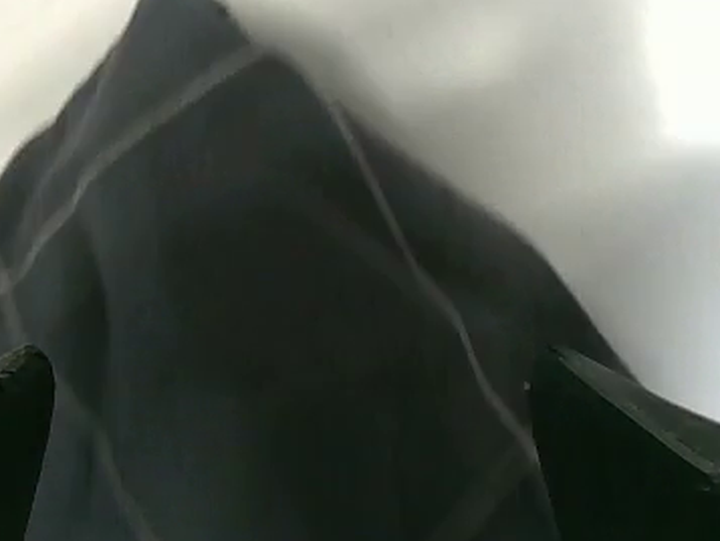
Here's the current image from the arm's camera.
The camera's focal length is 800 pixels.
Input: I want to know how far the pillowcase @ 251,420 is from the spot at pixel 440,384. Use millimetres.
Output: Just about 40 millimetres.
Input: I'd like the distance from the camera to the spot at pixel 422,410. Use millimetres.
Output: Depth: 157 millimetres.
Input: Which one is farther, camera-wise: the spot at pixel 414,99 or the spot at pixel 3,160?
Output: The spot at pixel 3,160, by depth.
